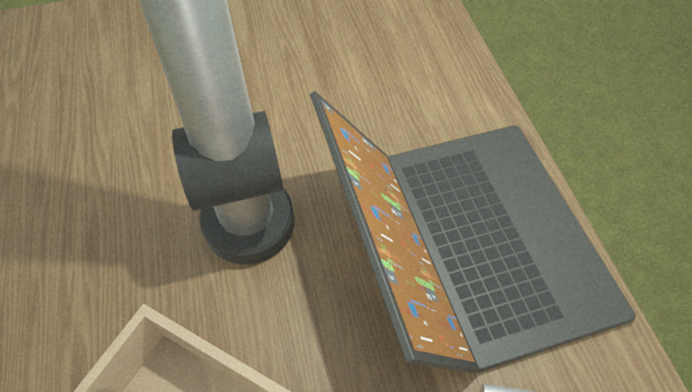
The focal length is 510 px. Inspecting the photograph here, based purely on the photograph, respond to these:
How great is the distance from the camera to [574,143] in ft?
6.46

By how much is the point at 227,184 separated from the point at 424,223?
0.28m

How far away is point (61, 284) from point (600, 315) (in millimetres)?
672

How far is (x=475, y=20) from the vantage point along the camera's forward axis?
2.34 meters

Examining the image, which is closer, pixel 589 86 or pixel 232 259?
pixel 232 259

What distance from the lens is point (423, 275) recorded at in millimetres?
582

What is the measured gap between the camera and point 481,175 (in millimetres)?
728

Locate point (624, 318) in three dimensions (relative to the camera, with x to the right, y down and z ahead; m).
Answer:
(0.338, 0.148, 0.621)

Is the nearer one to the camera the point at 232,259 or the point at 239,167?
the point at 239,167

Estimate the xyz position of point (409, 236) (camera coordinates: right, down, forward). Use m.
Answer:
(0.076, 0.049, 0.617)

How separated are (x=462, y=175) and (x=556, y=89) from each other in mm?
1611

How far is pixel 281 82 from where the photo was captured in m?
0.84

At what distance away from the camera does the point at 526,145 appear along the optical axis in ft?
2.49

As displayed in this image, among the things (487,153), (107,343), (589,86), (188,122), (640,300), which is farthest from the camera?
(589,86)

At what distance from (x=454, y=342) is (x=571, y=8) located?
7.566 ft

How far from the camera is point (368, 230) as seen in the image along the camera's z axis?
0.50 m

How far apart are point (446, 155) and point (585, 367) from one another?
1.073 ft

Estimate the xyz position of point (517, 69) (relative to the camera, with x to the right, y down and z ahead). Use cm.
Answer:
(73.0, -53.6, 217.6)

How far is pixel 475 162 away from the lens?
2.428 feet

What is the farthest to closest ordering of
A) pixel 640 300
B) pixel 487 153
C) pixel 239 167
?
1. pixel 640 300
2. pixel 487 153
3. pixel 239 167

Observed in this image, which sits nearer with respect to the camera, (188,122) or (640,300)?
(188,122)

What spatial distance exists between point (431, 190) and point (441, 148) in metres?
0.08

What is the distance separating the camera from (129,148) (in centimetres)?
76.6
